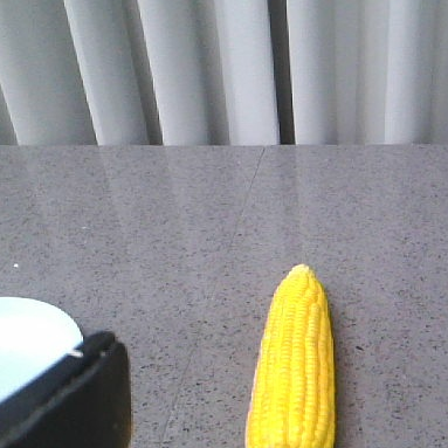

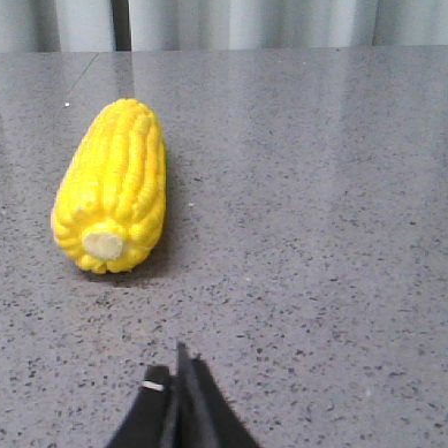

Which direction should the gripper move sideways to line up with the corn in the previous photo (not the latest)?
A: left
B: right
A
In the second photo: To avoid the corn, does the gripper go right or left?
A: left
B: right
B
